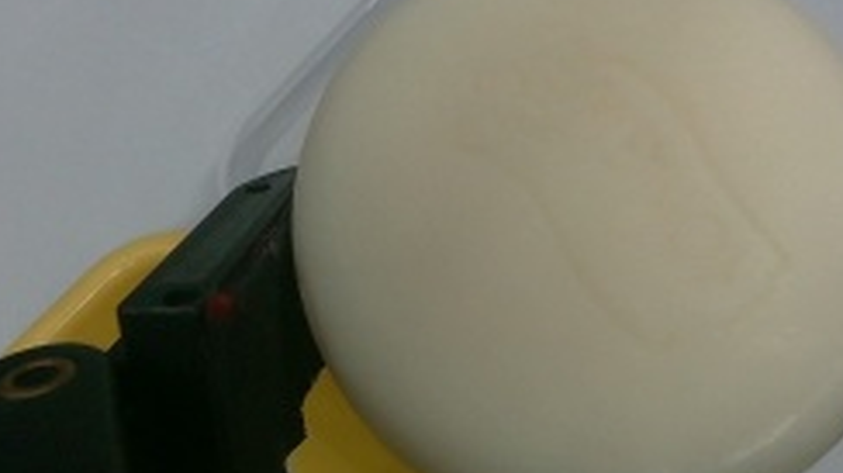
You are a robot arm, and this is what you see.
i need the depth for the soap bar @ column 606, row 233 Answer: About 6.9 cm.
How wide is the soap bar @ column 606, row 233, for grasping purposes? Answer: Around 5.9 cm across.
